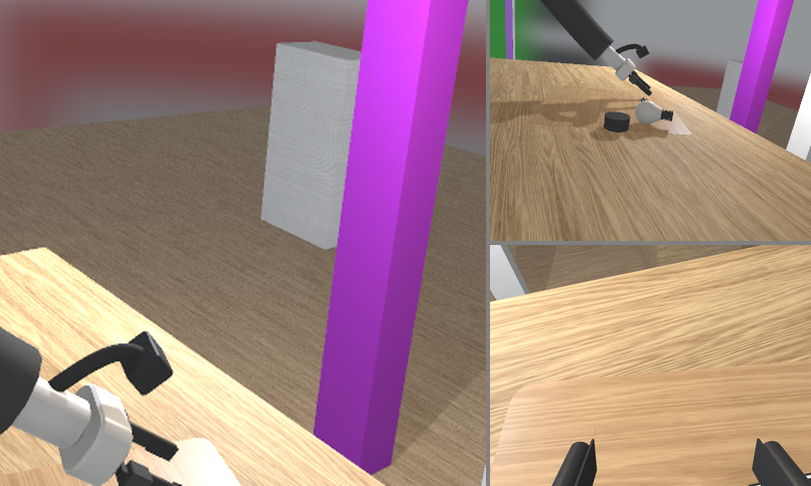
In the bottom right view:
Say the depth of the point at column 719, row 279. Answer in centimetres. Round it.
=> I'd say 22 cm.
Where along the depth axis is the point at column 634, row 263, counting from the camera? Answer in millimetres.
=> Its depth is about 1896 mm.
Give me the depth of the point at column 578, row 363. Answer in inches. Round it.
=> It's roughly 6 in from the lens.
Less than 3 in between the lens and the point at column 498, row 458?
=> no
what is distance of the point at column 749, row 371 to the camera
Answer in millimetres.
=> I'd estimate 155 mm.
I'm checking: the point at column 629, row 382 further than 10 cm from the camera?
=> yes
